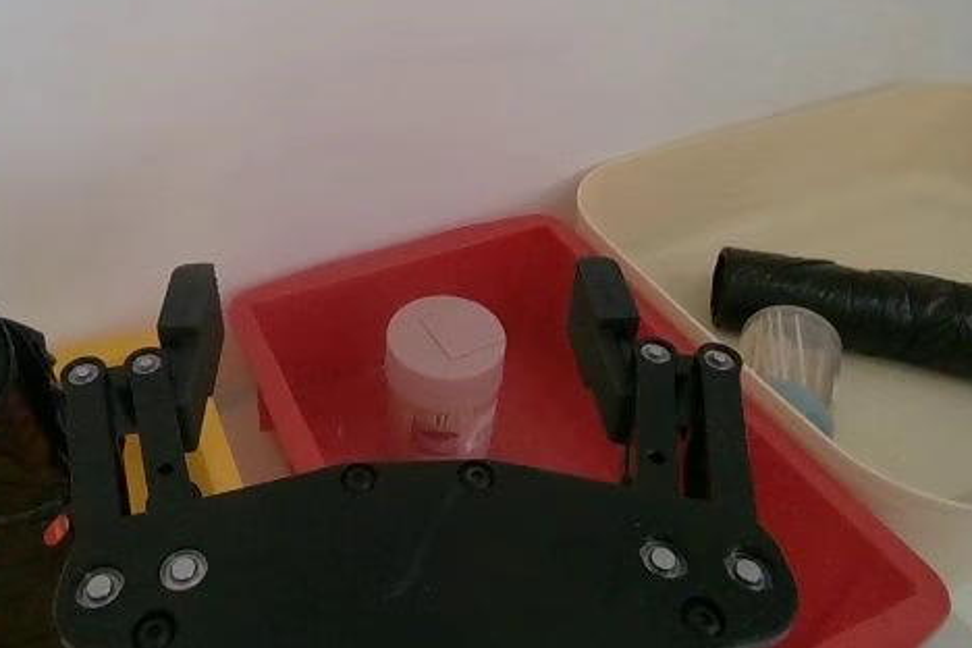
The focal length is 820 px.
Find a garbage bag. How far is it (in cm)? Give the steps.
Pixel: (943, 325)
Opposite edges: (870, 353), (886, 271)
Apparent span = sqrt((886 - 870)**2 + (353 - 271)**2) = 84 px
Actual span ~ 4.5 cm
Depth = focal length * actual span / apparent span = 820 * 4.5 / 84 = 43.9 cm
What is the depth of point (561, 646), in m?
0.099
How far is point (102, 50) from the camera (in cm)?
30.0
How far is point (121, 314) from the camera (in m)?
0.357
